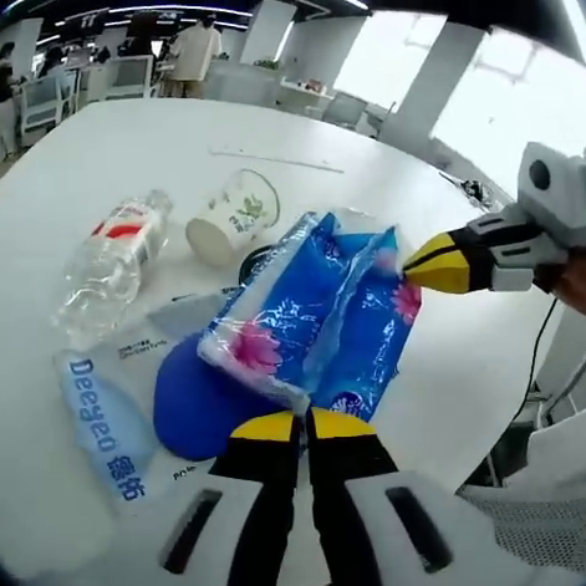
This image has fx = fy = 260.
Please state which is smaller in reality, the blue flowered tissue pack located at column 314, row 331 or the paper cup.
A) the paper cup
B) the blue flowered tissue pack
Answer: A
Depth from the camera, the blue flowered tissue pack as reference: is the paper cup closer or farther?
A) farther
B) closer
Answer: A
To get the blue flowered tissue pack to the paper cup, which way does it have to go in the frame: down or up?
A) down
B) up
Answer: B
